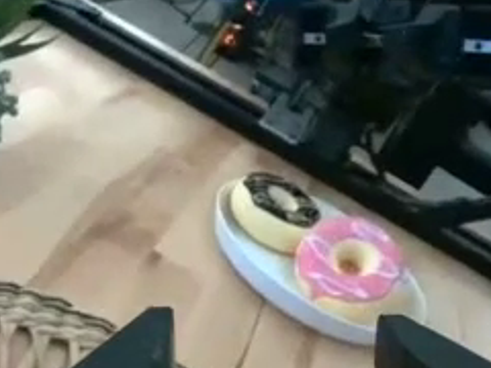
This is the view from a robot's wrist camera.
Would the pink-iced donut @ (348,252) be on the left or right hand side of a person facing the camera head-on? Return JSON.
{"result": "left"}
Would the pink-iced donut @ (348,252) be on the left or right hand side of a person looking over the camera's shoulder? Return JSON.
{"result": "right"}
